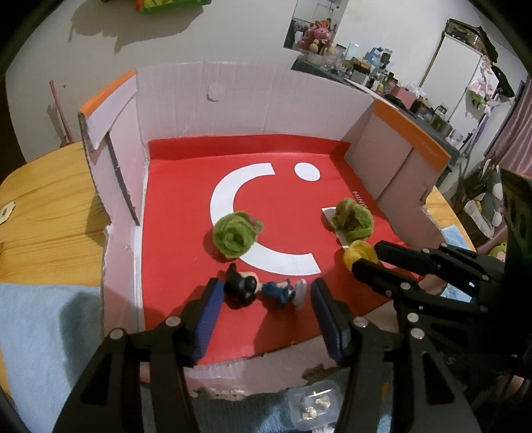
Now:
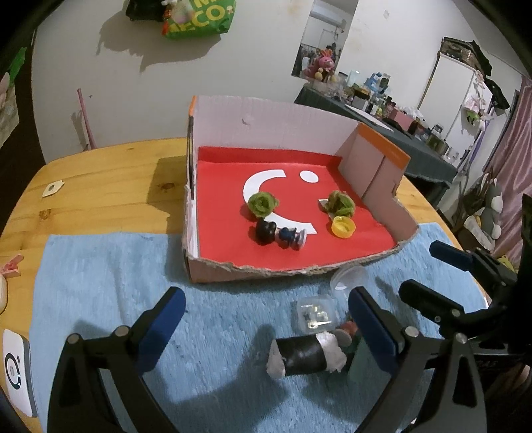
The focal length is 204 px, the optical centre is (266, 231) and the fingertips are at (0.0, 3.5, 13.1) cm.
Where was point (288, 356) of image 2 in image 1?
out of view
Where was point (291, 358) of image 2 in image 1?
out of view
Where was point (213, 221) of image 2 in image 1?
[164, 263]
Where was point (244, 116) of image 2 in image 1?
[209, 88]
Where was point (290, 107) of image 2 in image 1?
[276, 72]
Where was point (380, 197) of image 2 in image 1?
[404, 203]
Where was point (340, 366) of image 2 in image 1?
out of view
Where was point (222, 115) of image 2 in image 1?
[175, 92]
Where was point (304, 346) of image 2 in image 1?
out of view
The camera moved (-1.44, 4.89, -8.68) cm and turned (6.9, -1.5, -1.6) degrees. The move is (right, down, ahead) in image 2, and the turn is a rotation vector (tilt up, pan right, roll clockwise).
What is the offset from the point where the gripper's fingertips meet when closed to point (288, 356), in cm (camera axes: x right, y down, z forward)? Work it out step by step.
In image 1: out of view, so can't triangulate
Estimated depth ≈ 13.0 cm
Right of the camera ≈ 1.6 cm
Down from the camera ≈ 9.2 cm
Offset = (right, down, depth) − fingertips = (1.6, 9.2, 13.0) − (0.0, 3.5, 13.1) = (1.6, 5.7, -0.1) cm
If I closed now, would that point be between the fingertips? no
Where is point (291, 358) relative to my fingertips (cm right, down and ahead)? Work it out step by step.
In image 1: out of view, so can't triangulate
Estimated depth ≈ 13.0 cm
Right of the camera ≈ 1.9 cm
Down from the camera ≈ 9.4 cm
Offset = (right, down, depth) − fingertips = (1.9, 9.4, 13.0) − (0.0, 3.5, 13.1) = (1.9, 5.9, -0.1) cm
If I closed now, would that point be between the fingertips? no
